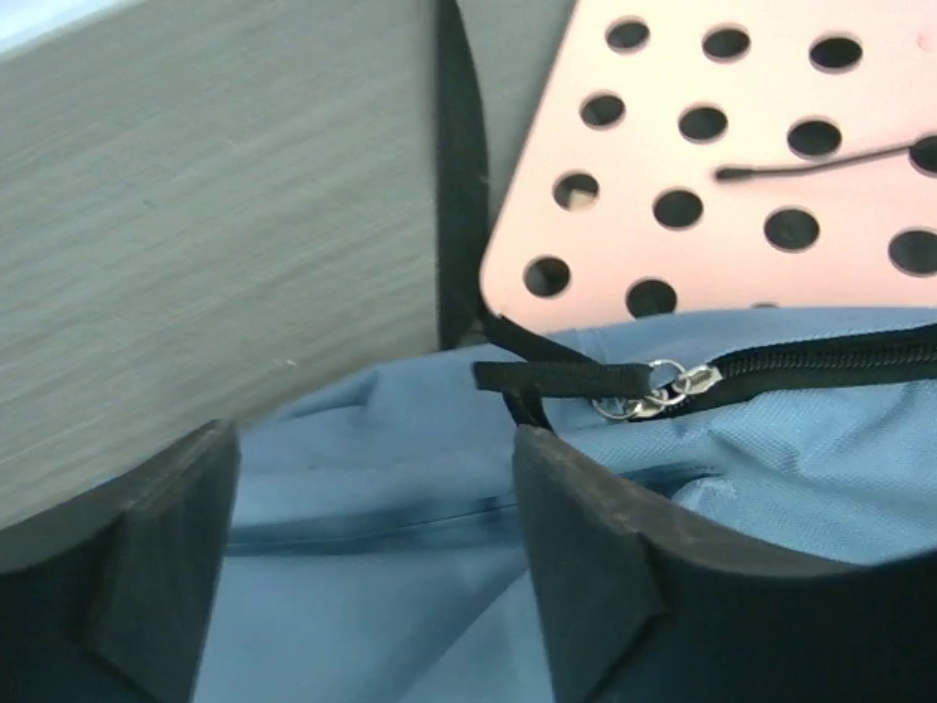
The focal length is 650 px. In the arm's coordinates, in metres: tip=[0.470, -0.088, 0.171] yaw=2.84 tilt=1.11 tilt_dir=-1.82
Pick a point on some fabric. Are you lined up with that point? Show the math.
Fabric: at (773, 454)
Going straight down, the gripper lands at: (391, 457)
Error right in the image ≈ 0.100 m
Error up in the image ≈ -0.002 m
Image right, in the arm's axes = (cos(yaw), sin(yaw)) = (cos(2.84), sin(2.84)) = (-0.955, 0.297)
Image up, in the arm's axes = (-sin(yaw), cos(yaw)) = (-0.297, -0.955)
Move = error right · image right + error up · image up = 0.100 · (-0.955, 0.297) + (-0.002) · (-0.297, -0.955) = (-0.095, 0.032) m
Target = tip + move = (0.470, -0.088) + (-0.095, 0.032) = (0.375, -0.056) m
Distance to move = √((-0.095)² + 0.032²) = 0.100 m
Lined up (within 0.02 m)? 0.100 ≥ 0.02, so no
